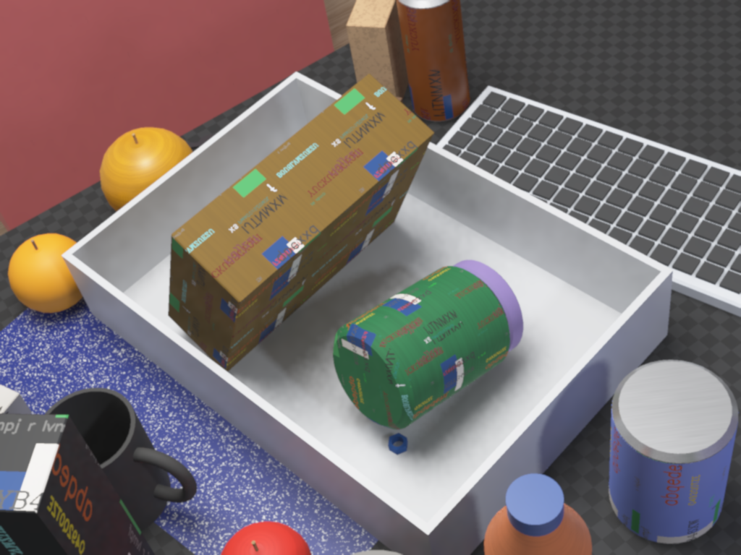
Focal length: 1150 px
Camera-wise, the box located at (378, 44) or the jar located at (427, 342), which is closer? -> jar
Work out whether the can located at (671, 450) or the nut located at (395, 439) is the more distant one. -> nut
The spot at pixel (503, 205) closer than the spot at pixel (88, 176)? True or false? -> True.
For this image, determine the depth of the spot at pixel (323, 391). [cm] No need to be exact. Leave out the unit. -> 87
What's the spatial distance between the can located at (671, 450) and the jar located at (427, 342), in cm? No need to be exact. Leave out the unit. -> 18
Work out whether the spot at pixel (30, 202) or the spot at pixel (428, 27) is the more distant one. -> spot at pixel (30, 202)
